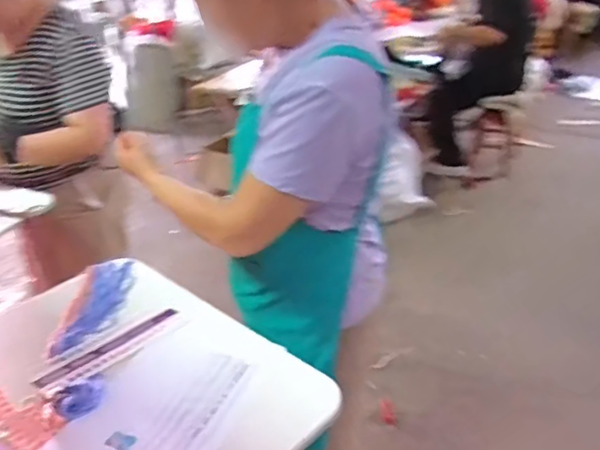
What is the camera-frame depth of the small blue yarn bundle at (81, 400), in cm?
78.7
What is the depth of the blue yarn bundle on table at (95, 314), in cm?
99.6
